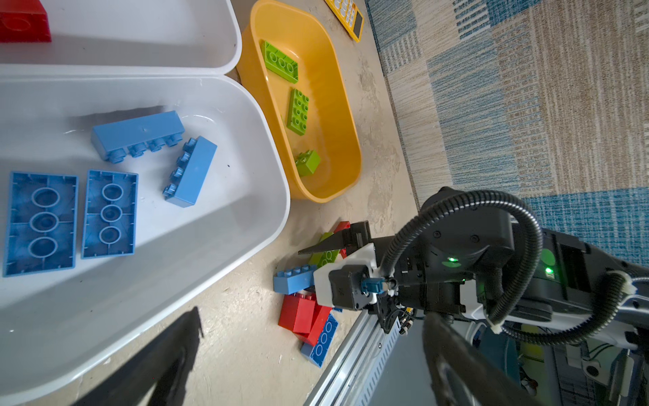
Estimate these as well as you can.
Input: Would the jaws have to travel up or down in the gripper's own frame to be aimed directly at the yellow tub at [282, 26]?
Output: You'd move up.
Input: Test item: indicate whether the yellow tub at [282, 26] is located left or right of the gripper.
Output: Left, judging by the image.
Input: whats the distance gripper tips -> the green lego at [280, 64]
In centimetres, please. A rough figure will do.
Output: About 35 cm from the green lego at [280, 64].
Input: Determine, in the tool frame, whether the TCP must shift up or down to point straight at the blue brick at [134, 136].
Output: Go up.
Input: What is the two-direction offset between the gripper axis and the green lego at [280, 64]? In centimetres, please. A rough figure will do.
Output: The gripper should go 4 cm left and 10 cm up.
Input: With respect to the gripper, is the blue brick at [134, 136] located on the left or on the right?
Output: Left, no doubt.
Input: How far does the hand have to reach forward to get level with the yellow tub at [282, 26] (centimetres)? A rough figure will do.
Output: Close to 33 cm.
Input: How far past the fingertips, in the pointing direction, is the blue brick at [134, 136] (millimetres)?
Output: Around 131 mm forward.
